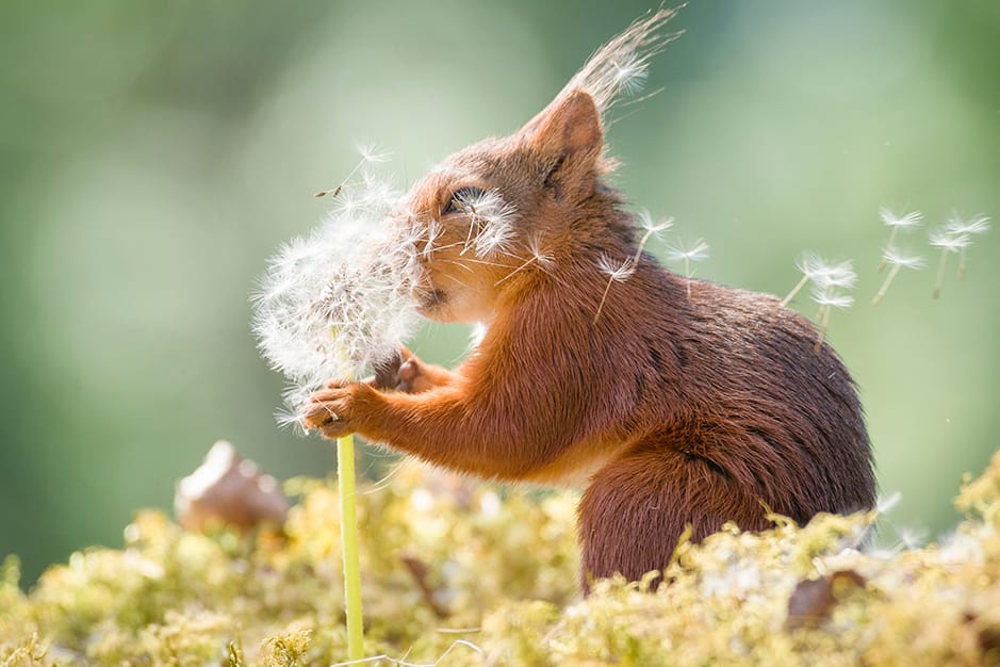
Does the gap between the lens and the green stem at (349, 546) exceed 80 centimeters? no
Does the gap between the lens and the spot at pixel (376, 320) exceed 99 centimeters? no
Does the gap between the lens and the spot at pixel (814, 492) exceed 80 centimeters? no
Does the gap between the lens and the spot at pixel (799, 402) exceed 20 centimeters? yes
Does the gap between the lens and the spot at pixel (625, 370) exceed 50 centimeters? no
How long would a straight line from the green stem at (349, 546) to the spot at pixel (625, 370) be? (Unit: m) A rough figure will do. 0.08 meters
